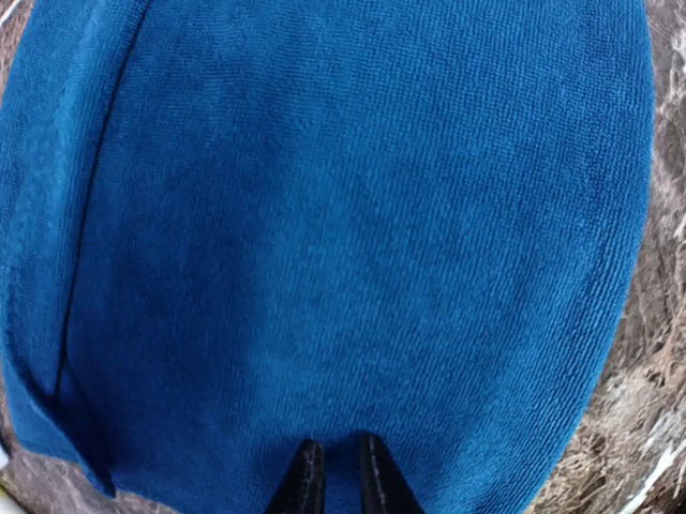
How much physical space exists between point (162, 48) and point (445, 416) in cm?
12.3

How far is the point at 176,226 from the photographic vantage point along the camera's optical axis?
9.0cm

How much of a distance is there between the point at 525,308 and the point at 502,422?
0.031m

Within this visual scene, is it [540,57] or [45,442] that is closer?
[540,57]

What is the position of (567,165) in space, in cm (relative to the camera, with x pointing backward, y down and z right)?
(-7.4, -2.2, 5.6)

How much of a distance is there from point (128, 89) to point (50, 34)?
4.7 centimetres

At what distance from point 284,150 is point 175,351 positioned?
6.2 centimetres

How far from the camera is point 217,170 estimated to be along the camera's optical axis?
0.282ft

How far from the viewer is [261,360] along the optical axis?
0.090 metres

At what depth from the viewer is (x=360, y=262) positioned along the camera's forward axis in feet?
0.272

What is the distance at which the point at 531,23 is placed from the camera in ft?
0.231

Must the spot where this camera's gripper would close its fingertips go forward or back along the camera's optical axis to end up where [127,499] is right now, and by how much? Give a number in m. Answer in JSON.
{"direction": "forward", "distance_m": 0.022}

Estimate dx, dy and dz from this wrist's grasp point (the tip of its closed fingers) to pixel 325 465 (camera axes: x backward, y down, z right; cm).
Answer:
(1.1, -0.3, -0.5)

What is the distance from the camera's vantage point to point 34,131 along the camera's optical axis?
0.088 m

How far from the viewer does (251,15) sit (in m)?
0.078

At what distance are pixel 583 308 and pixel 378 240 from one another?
54mm

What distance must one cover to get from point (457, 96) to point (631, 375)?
9.4 cm

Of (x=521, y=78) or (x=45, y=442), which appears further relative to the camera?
(x=45, y=442)

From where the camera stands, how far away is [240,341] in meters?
0.090

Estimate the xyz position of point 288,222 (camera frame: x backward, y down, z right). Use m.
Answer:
(-0.085, -0.008, -0.010)

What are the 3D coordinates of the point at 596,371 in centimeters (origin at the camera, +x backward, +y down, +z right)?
(-7.6, 2.9, 6.9)

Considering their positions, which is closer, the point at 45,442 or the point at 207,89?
the point at 207,89

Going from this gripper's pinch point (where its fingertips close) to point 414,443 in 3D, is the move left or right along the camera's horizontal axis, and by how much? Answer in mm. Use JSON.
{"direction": "right", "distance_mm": 18}

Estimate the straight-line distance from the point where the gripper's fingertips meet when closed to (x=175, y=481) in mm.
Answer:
63

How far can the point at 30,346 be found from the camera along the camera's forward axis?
0.327 ft
